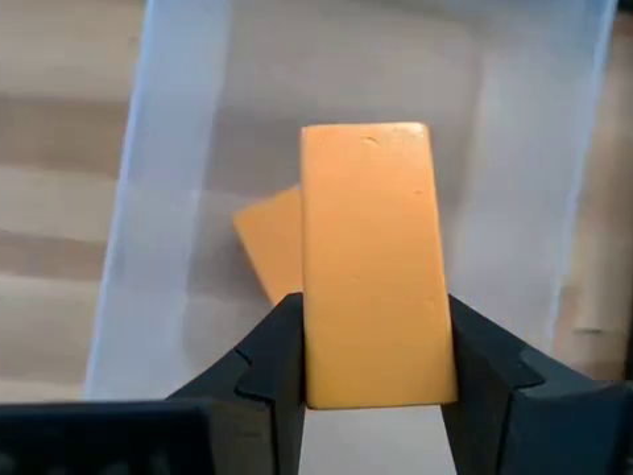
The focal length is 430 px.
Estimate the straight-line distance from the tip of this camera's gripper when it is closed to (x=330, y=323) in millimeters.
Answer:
27

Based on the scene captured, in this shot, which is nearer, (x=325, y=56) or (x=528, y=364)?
(x=528, y=364)

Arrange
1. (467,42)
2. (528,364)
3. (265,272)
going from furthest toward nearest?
(467,42)
(265,272)
(528,364)

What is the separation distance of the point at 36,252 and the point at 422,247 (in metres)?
0.167

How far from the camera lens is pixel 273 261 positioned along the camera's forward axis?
162 millimetres

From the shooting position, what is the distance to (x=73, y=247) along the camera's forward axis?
180mm

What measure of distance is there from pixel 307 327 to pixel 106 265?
0.130 meters

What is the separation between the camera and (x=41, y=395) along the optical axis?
0.182 m

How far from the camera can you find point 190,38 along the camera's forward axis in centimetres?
17.9

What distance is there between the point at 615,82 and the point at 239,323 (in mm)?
199

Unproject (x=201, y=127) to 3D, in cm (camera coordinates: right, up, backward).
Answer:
(-4.8, 4.6, -18.1)

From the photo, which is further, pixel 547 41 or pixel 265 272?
pixel 547 41

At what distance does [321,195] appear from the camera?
0.091 m

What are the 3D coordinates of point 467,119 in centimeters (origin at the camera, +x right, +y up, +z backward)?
(6.6, 5.2, -18.5)

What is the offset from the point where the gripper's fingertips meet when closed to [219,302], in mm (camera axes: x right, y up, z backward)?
(-54, -9, -75)

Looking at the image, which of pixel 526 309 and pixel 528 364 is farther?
pixel 526 309

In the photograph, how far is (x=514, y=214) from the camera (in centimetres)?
18.8

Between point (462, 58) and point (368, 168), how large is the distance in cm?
12.4

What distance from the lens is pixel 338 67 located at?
0.182 meters

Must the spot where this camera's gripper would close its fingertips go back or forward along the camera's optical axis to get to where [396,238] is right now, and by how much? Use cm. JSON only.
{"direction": "back", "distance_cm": 2.2}

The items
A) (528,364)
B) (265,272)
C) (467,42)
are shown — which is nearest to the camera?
(528,364)

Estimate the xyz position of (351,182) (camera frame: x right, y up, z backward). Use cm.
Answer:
(0.7, 1.2, -9.1)

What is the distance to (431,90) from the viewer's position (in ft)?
0.604

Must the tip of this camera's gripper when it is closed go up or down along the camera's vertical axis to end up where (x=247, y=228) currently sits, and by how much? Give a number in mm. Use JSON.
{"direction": "up", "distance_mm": 22}

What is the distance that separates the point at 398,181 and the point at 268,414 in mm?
53

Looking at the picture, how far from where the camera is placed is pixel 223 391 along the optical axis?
6.1cm

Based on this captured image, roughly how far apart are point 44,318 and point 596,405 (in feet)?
0.654
